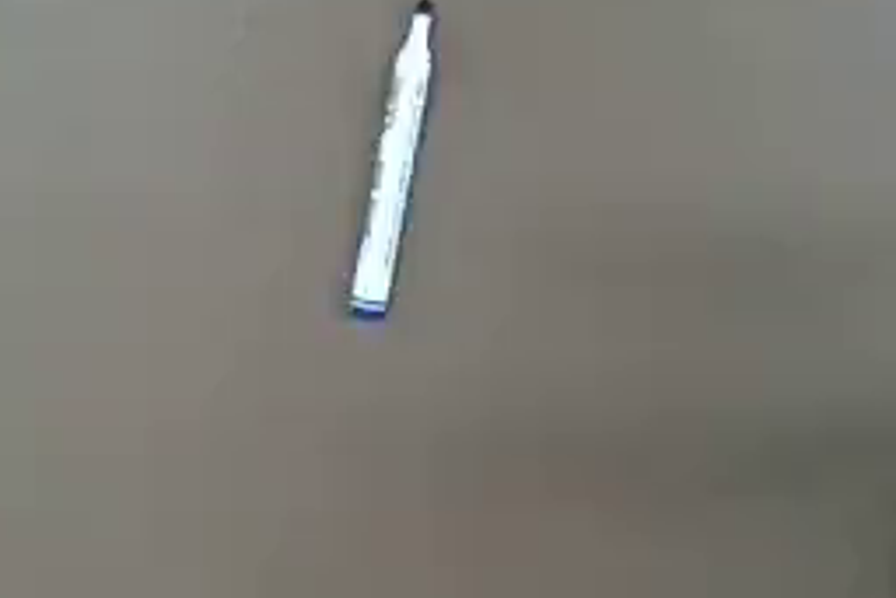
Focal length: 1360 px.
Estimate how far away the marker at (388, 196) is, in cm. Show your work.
True size ≈ 13.4 cm
Endpoints: (366, 315), (426, 2)
Apparent size = √((426 - 366)² + (315 - 2)²) = 319 px
Depth = focal length · true size / apparent size = 1360 · 13.4 / 319 = 57.1 cm
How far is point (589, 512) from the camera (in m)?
0.608
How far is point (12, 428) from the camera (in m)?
0.598
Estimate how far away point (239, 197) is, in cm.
58.6
